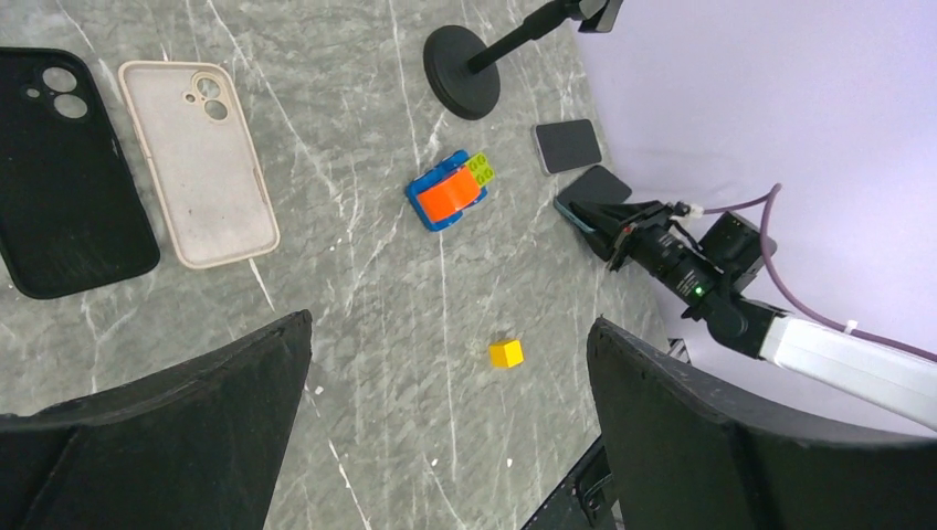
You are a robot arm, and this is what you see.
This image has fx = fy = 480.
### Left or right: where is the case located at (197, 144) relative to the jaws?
Left.

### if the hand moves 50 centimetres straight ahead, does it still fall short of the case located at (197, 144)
No.

